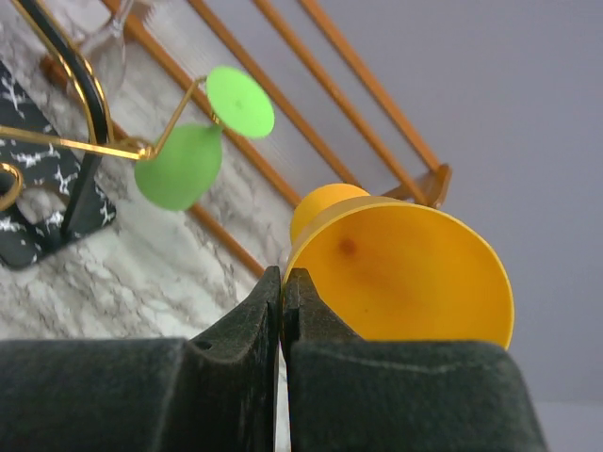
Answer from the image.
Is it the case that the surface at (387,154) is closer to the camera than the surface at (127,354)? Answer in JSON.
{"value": false}

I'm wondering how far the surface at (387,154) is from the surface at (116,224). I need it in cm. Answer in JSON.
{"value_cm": 38.2}

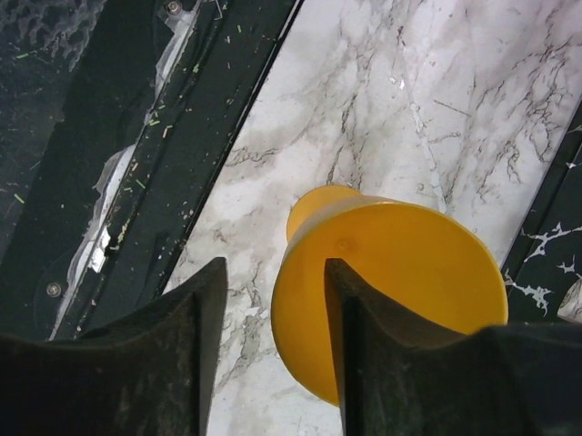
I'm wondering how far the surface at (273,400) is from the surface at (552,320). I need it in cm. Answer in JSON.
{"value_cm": 24.0}

